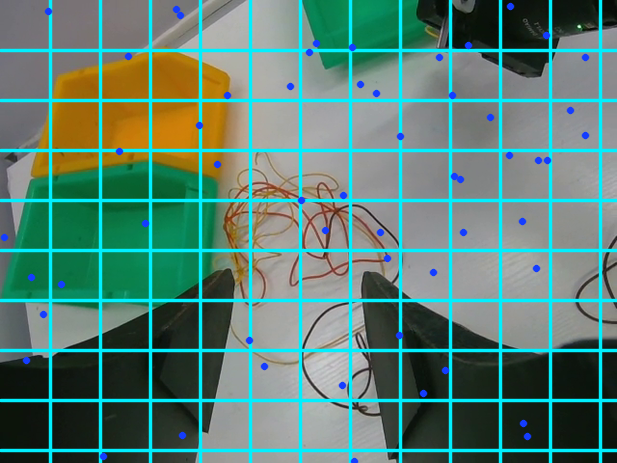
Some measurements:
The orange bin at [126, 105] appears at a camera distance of 431 millimetres.
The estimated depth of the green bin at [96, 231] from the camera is 420 millimetres.
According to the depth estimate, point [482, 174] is 310 millimetres from the camera.
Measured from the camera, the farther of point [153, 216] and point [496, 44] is point [153, 216].
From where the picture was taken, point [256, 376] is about 322 millimetres away.
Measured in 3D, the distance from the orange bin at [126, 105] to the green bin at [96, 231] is 148 millimetres.
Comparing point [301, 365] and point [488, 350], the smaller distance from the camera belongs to point [488, 350].
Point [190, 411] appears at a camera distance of 98 millimetres.
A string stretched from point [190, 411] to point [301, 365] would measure 224 millimetres.
